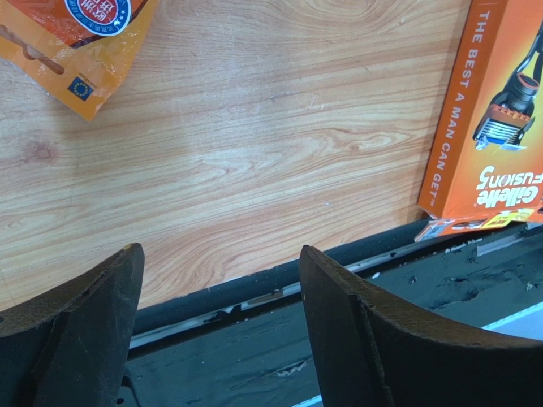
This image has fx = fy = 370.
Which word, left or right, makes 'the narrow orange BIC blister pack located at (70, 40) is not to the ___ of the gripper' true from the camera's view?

Right.

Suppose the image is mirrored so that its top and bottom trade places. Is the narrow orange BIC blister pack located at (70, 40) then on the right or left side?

Left.

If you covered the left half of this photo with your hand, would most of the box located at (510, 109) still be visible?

Yes.

